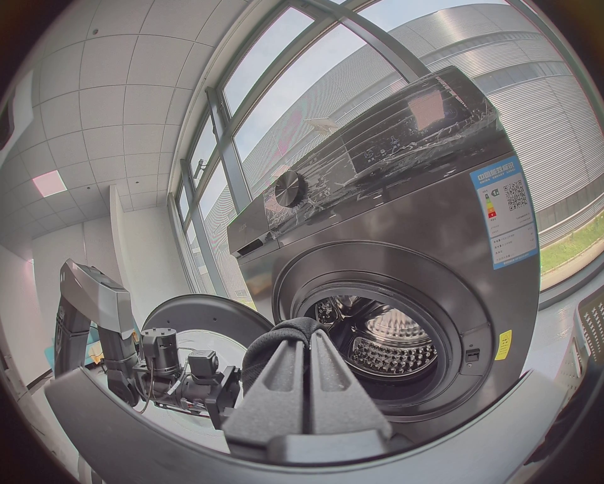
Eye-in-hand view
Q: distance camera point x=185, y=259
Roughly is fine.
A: The camera is separated from point x=185, y=259 by 283 cm.
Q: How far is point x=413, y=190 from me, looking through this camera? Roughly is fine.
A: Measured from the camera, point x=413, y=190 is 16 cm away.
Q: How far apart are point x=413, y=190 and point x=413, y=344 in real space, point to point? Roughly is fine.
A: The segment joining point x=413, y=190 and point x=413, y=344 has a length of 55 cm.
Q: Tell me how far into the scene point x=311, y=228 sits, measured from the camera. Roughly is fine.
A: Relative to the camera, point x=311, y=228 sits at a depth of 25 cm.
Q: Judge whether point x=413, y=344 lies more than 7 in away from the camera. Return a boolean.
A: True
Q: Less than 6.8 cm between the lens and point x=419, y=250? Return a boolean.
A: False
